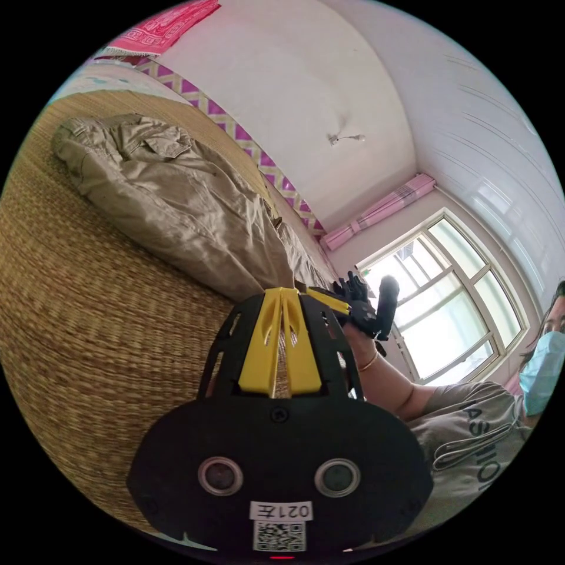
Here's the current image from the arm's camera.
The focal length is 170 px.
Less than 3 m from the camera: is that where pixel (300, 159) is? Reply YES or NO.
YES
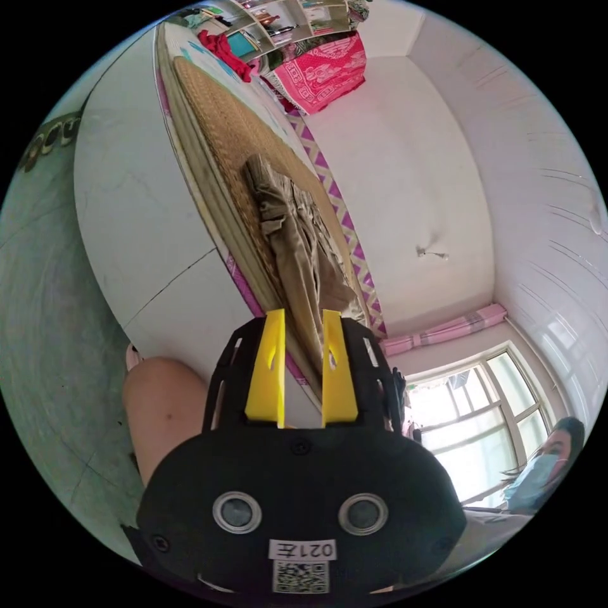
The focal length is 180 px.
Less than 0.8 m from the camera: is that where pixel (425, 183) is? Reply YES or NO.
NO
